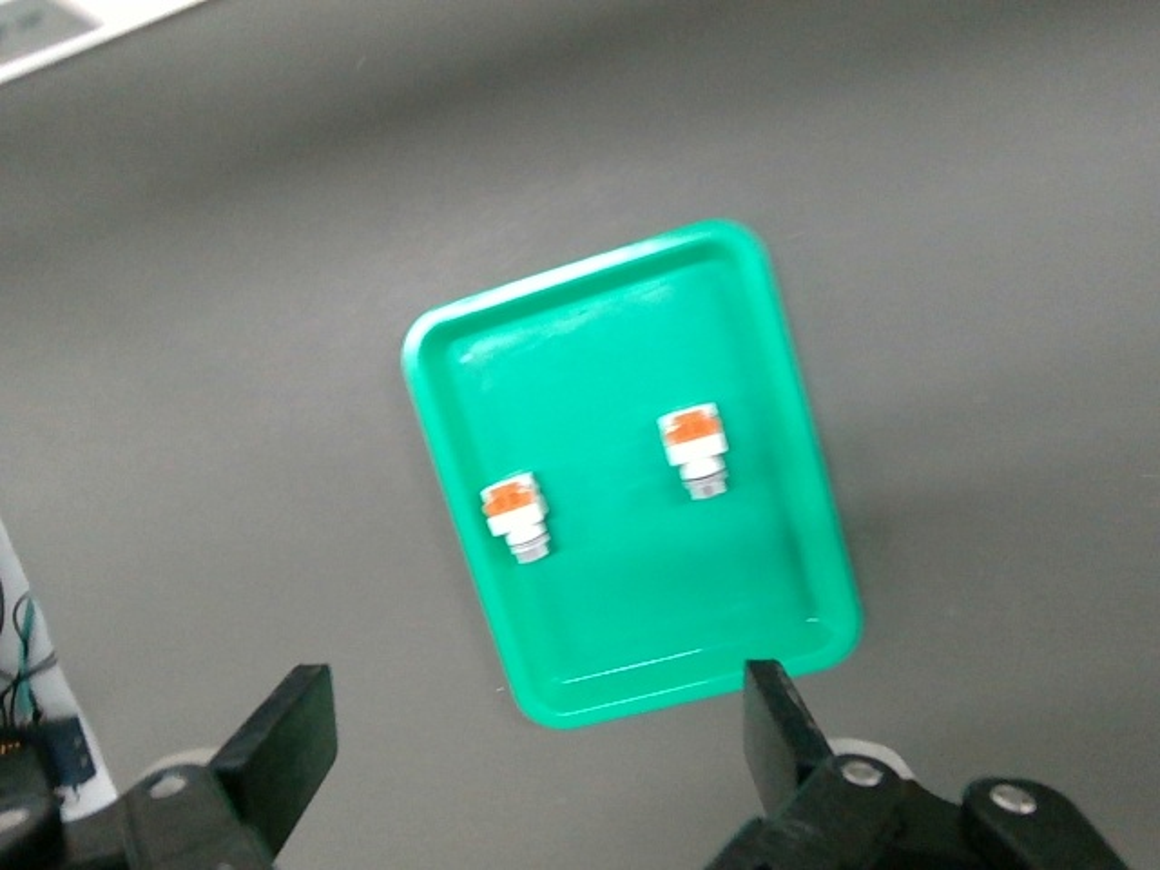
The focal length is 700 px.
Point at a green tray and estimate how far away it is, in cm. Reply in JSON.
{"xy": [546, 376], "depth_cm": 52.5}
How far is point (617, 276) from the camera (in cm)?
50.0
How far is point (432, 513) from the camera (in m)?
0.552
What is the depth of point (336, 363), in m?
0.541
